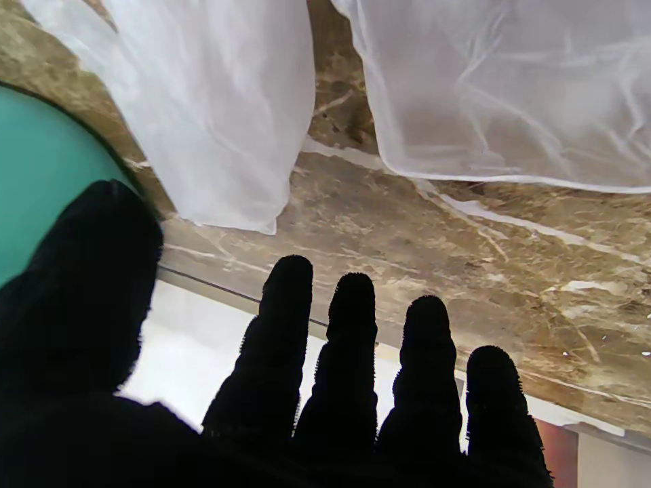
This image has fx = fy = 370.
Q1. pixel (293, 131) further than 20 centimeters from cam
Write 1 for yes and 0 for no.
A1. 0

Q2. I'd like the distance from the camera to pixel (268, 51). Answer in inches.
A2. 4.5 inches from the camera.

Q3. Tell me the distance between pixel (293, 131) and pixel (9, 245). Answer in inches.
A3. 6.5 inches

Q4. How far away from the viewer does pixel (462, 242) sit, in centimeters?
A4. It's 19.6 centimeters away.

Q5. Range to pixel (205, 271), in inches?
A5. I'd say 15.8 inches.

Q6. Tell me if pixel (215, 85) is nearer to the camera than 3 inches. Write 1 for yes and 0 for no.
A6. 0

